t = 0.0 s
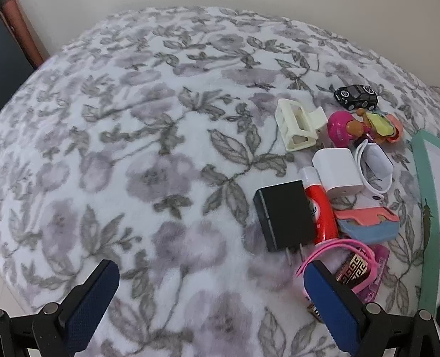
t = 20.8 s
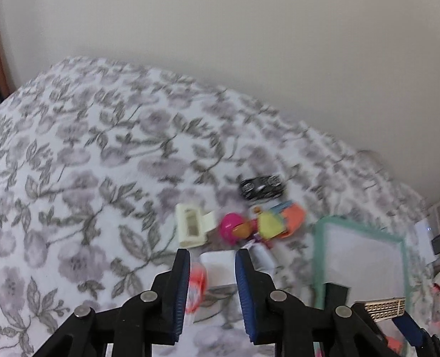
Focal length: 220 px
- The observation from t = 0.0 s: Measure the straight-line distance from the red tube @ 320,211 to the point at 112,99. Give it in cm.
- 30.0 cm
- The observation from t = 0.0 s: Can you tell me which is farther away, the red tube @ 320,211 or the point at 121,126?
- the point at 121,126
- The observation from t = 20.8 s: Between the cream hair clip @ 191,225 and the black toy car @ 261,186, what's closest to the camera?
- the cream hair clip
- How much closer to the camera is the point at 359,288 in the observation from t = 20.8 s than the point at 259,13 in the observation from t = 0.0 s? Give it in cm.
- 13.5 cm
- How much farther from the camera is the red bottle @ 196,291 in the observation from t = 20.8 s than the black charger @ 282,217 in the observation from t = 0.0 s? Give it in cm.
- 5.7 cm
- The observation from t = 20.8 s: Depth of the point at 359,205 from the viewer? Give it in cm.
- 37.2 cm
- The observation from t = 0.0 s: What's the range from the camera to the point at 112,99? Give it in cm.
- 27.8 cm
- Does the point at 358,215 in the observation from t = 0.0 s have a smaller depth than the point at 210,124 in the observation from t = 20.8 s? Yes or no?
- yes
